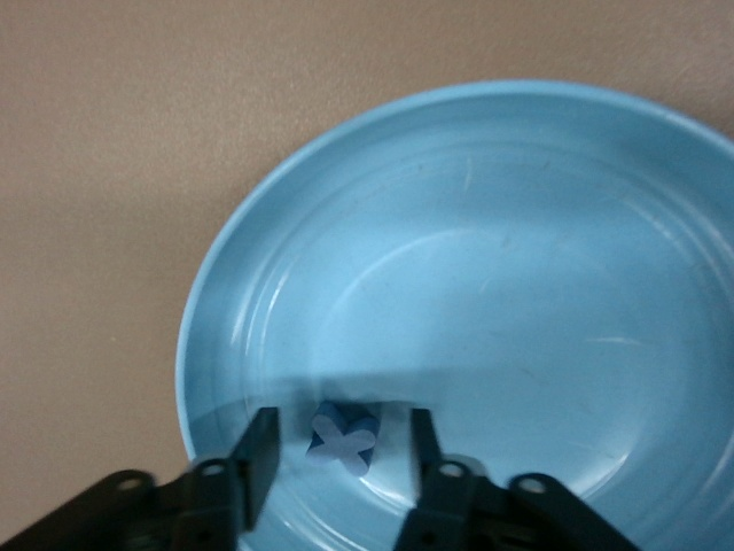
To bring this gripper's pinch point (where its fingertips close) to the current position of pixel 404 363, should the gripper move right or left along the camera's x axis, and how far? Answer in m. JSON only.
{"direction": "right", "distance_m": 0.022}

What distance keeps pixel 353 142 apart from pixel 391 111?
0.55 inches

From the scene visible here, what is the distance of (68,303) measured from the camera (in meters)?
0.17

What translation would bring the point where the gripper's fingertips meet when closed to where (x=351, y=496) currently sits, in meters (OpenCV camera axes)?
(0.003, 0.023, 0.011)

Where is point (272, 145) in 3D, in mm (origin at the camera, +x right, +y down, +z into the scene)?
(-32, -44, 146)

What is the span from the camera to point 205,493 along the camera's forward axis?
105 millimetres

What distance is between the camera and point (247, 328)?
0.15 m

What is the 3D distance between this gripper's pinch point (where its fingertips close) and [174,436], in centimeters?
7.3

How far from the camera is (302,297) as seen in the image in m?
0.15

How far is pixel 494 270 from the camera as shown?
14.4cm

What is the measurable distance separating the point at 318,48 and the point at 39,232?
123 millimetres

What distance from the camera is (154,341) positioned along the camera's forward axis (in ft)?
0.56

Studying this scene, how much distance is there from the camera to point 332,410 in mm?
162

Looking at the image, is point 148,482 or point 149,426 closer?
point 148,482

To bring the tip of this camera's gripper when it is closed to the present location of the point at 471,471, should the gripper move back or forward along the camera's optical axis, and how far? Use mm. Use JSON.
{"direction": "back", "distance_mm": 47}

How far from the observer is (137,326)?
170 millimetres

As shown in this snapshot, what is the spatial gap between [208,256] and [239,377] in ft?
0.17

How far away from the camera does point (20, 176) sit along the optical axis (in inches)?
6.24

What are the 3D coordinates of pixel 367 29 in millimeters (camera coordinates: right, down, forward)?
(-1, -76, 133)

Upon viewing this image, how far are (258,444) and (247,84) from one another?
113 mm

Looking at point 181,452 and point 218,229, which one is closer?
point 218,229

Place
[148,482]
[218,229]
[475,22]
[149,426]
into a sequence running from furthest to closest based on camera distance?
[149,426] → [218,229] → [475,22] → [148,482]

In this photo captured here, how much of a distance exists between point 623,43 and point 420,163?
0.219 ft

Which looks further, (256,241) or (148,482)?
(256,241)

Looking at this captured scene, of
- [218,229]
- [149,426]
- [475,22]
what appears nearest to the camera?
[475,22]

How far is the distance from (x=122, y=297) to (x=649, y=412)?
0.19 metres

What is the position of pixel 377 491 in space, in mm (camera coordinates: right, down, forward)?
(3, 83, 174)
